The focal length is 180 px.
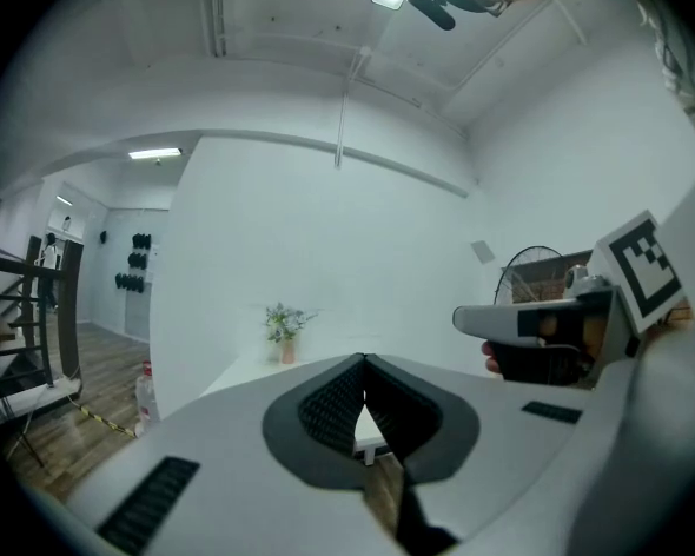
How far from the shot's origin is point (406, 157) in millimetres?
1182

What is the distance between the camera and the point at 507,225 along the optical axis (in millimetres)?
1116

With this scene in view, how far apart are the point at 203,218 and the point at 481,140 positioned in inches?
100.76

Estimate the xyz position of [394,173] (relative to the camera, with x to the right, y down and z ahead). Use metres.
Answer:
(0.349, -0.794, 1.195)

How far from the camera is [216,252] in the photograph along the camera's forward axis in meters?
0.845

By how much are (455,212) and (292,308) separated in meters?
1.469

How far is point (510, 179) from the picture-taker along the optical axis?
1051 mm

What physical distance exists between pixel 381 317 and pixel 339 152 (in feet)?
3.693

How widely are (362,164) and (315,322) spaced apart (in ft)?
3.637

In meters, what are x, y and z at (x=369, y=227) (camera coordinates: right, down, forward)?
(0.136, -0.317, 1.085)

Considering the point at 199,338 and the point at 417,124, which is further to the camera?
the point at 417,124

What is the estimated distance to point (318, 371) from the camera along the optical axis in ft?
0.285

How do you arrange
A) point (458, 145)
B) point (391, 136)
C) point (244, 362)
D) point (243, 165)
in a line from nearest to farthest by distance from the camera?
1. point (244, 362)
2. point (243, 165)
3. point (391, 136)
4. point (458, 145)

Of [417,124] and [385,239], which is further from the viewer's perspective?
[417,124]

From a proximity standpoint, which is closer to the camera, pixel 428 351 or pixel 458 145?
pixel 428 351

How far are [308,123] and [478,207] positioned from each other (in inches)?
64.42

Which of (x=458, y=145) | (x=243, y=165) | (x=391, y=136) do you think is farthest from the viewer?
(x=458, y=145)

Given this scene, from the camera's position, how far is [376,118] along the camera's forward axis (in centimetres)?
116.2

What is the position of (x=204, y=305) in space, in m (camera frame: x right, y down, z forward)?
(-0.756, 0.154, 0.804)

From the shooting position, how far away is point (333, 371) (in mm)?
87

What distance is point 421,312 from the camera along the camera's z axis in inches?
43.83

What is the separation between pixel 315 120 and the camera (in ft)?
3.348

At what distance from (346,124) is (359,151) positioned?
29.0 cm
